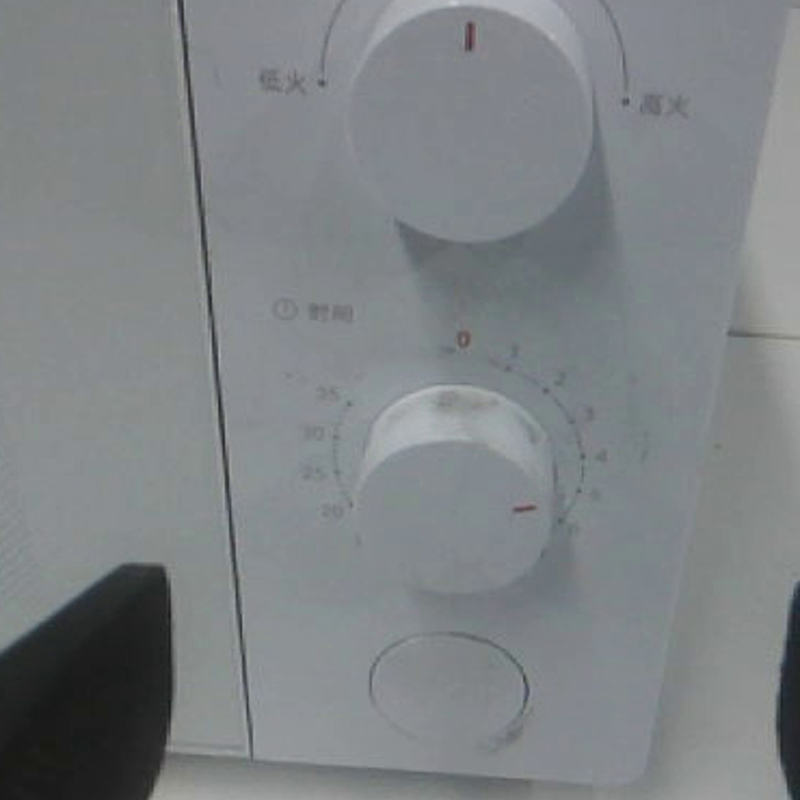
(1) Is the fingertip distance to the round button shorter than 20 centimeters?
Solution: yes
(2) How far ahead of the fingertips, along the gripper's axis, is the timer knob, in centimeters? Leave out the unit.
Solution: 7.1
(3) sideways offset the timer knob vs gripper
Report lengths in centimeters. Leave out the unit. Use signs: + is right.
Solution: -0.5
